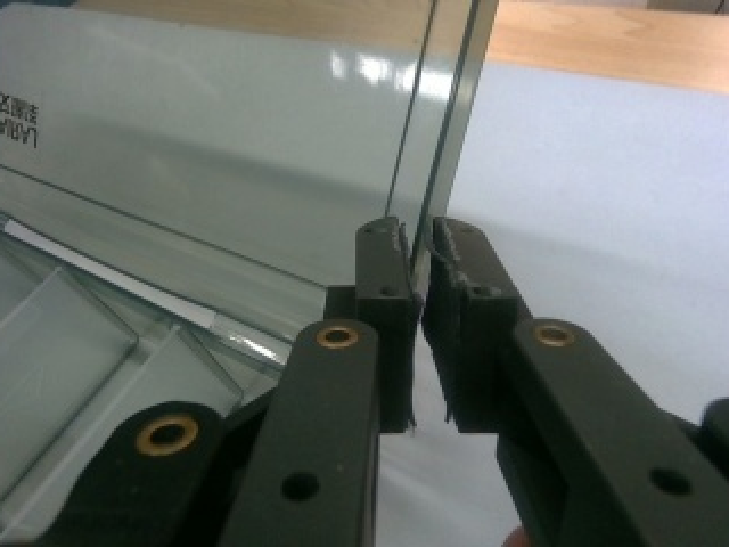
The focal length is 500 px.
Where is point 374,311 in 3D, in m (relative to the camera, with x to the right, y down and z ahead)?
(0.002, 0.006, 0.080)

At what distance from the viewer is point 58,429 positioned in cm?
15.5

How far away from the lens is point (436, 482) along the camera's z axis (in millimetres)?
128

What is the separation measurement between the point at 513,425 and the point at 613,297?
0.09 metres

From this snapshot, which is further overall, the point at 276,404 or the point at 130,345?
the point at 130,345

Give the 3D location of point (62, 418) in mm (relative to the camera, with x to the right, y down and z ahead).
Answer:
(-93, 45, 155)

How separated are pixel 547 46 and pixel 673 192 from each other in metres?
0.14

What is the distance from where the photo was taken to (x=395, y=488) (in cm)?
12.9

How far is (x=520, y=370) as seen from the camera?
7.0cm

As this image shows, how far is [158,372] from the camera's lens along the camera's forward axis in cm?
11.9

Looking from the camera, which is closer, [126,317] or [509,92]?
[126,317]

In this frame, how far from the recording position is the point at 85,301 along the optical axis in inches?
5.88

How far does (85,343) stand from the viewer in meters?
0.15

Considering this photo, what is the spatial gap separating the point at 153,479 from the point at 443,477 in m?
0.09

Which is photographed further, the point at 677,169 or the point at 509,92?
the point at 509,92

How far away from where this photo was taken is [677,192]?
0.17m

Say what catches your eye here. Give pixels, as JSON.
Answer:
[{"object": "lid", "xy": [206, 137]}]

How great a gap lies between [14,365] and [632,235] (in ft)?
0.62
